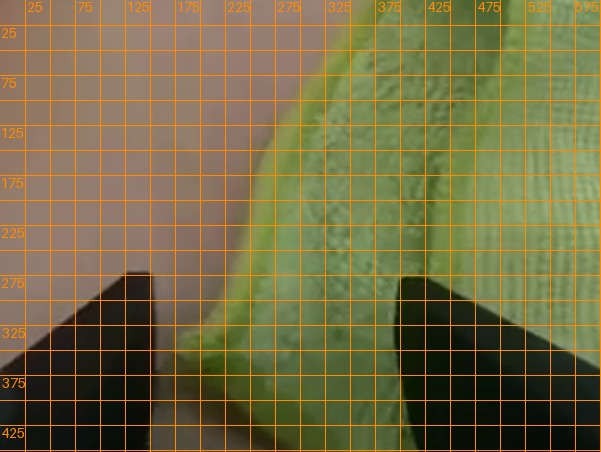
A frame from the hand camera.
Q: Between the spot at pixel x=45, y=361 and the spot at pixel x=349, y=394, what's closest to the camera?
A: the spot at pixel x=45, y=361
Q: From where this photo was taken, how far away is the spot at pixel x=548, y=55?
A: 12.2 cm
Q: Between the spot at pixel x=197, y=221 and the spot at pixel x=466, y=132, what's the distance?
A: 4.4 cm
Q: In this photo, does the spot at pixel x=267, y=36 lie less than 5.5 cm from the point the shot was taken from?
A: no
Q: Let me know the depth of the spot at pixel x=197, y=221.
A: 11.4 cm
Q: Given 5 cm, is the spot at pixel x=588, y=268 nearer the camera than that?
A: no
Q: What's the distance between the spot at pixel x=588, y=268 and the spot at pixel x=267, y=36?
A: 6.2 cm
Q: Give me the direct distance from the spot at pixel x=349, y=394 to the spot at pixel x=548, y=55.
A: 6.1 cm
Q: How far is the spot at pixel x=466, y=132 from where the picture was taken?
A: 12.1 cm
